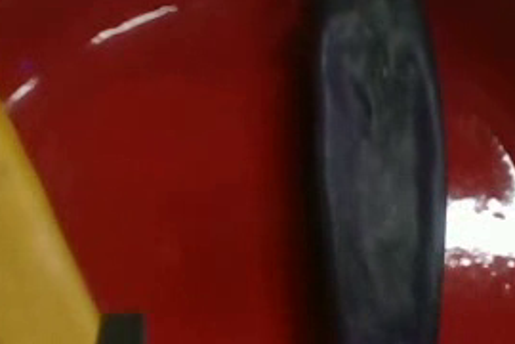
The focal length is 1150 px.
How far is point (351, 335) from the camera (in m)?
0.328
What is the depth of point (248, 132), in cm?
38.1
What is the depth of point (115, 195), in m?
0.372
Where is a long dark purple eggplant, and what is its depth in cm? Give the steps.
Position in the image: (378, 96)
Endpoints: (323, 240), (443, 240)
Size in pixels = 443 - 323 = 120 px
True size ≈ 3.5 cm
Distance = focal length * true size / size in pixels = 1150 * 3.5 / 120 = 33.5 cm
